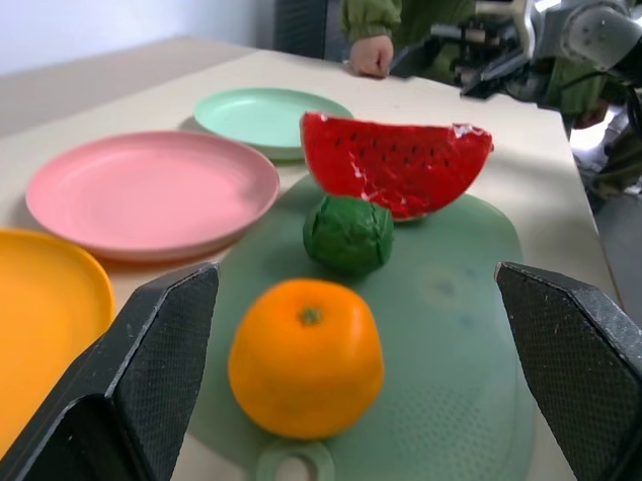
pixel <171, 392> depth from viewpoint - 7.1 centimeters
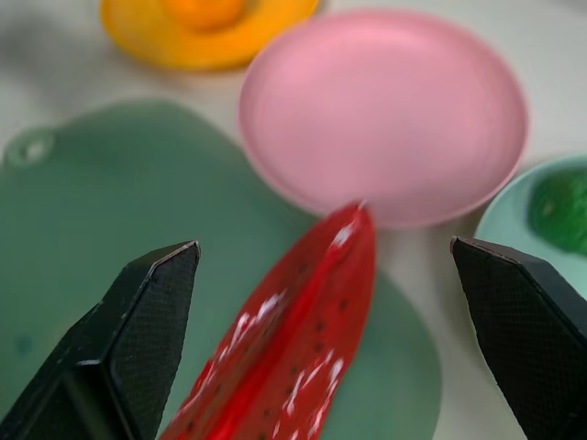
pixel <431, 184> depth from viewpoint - 22.8 centimeters
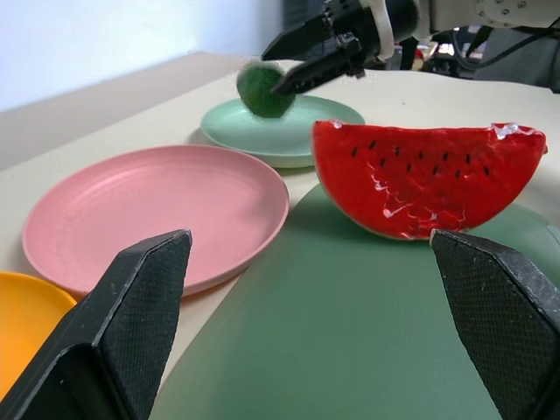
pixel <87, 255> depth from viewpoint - 24.4 centimeters
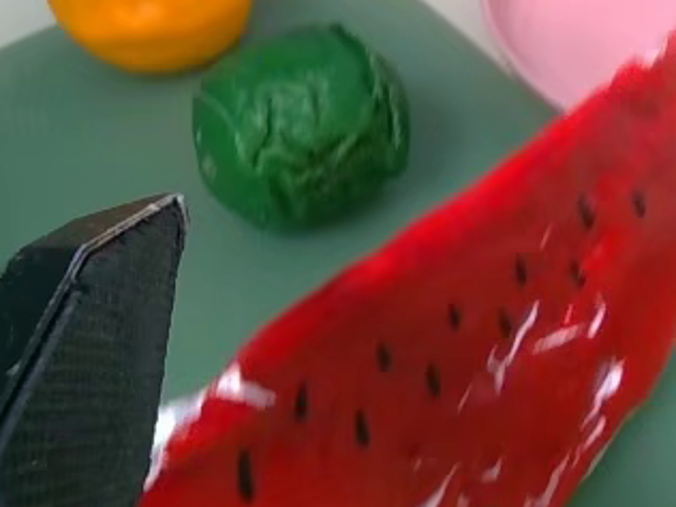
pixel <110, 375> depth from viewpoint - 7.7 centimeters
